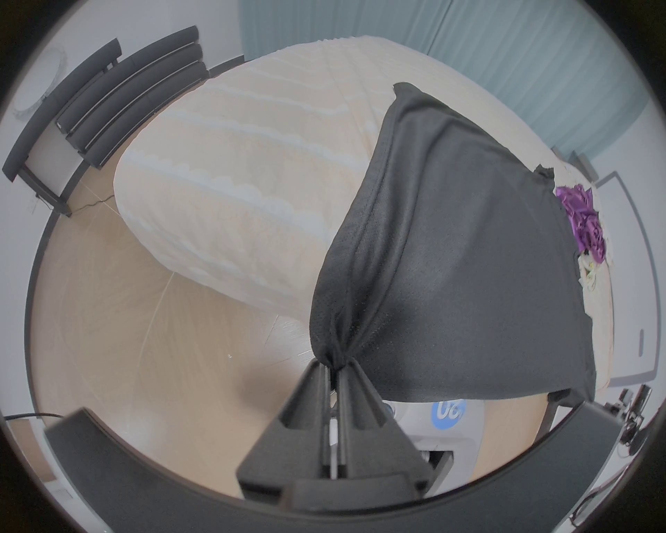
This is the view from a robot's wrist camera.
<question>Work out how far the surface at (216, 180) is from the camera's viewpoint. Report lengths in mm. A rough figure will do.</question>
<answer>131 millimetres</answer>
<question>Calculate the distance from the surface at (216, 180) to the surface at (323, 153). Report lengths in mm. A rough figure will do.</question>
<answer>101 millimetres</answer>
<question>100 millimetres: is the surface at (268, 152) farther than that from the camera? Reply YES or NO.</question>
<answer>YES</answer>
